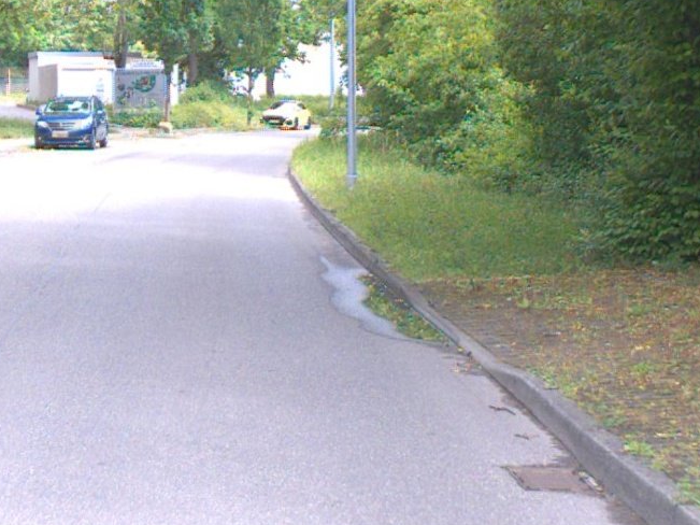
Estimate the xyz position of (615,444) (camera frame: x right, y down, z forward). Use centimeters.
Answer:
(115, 75, 782)

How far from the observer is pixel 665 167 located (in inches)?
597

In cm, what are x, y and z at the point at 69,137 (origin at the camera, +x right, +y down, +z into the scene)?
(-795, -335, 4877)

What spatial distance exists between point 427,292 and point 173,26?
5417cm

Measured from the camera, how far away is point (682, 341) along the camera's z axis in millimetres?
10809

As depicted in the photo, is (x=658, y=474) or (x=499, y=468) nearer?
(x=658, y=474)

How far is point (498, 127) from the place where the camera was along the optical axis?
2881 centimetres

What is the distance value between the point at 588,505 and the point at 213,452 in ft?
5.62

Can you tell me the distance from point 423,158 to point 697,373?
24.4 metres

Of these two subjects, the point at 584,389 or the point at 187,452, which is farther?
the point at 584,389

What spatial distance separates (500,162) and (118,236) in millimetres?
9576

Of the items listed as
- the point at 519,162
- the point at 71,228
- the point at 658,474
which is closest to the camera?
the point at 658,474

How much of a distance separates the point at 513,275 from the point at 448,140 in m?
17.0

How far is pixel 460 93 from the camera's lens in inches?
1229

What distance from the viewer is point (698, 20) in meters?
13.9

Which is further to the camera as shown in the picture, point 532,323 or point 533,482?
point 532,323

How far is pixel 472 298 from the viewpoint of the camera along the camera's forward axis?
13633 millimetres

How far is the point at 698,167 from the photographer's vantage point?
14449 millimetres

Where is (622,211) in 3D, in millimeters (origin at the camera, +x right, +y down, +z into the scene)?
(2357, -435, 15343)

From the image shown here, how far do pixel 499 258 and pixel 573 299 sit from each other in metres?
2.90

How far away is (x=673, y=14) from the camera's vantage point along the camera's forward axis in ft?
45.8

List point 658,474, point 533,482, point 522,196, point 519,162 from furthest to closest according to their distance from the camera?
point 519,162 → point 522,196 → point 533,482 → point 658,474

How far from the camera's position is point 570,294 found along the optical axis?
43.9 ft
